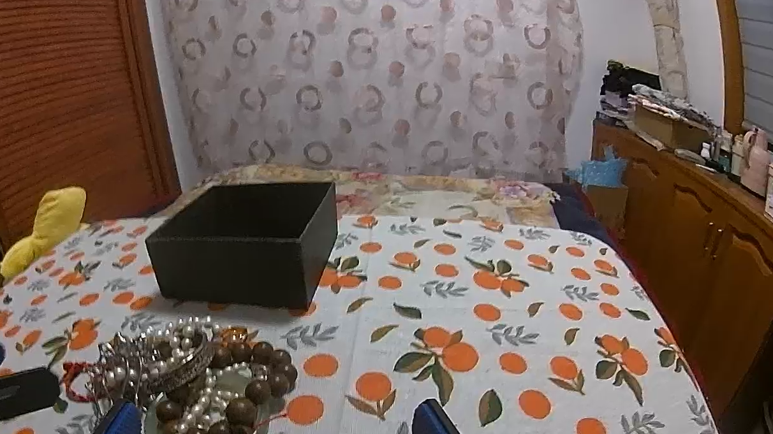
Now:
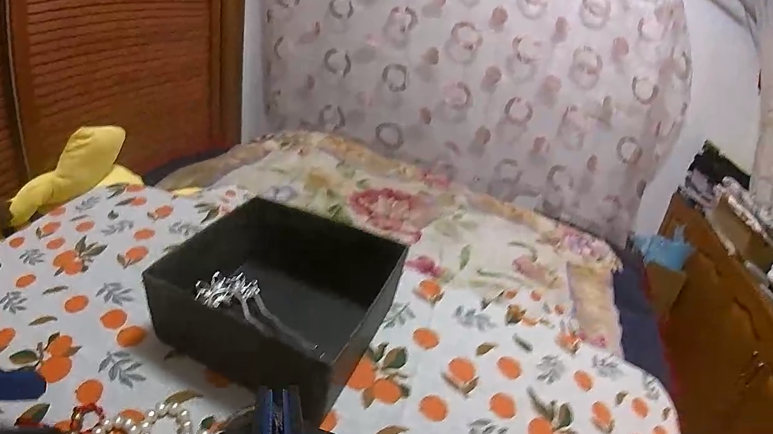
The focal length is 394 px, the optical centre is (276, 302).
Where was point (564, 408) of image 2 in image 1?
[502, 262]
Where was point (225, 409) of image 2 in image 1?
[226, 320]
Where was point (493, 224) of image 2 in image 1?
[430, 197]
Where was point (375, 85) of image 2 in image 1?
[292, 110]
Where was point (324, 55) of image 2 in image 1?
[239, 95]
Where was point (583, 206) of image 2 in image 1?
[513, 161]
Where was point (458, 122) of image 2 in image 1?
[376, 122]
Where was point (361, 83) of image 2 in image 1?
[279, 112]
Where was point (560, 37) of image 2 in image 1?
[448, 15]
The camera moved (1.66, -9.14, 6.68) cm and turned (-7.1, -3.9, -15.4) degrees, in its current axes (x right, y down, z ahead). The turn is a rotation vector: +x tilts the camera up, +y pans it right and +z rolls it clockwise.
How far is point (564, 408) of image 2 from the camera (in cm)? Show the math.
Same point in image 1: (502, 262)
Lens distortion: too large to triangulate
Depth ≈ 22.2 cm
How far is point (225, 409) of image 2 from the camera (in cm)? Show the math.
Same point in image 1: (226, 320)
Lens distortion: small
Without the rotation = (226, 320) rotated by (7.1, 3.9, 15.4) degrees = (256, 261)
Shift in y = 261 - 409 = -148 px
Pixels from centre = 261 - 302 = -41 px
Depth = (focal length · move down - pixels from centre · move ahead) / shift = (394 · (-9.14) - (-41) · 6.68) / (-148) = (-3601.16 - (-273.88)) / (-148) = -3327.28 / (-148) = 22.5 cm
